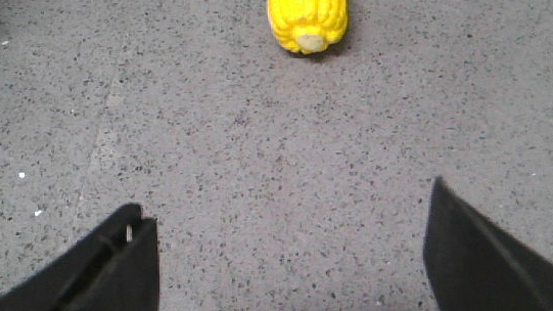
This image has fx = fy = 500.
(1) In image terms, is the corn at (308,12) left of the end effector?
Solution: nope
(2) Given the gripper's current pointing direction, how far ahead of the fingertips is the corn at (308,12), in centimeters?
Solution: 20.4 cm
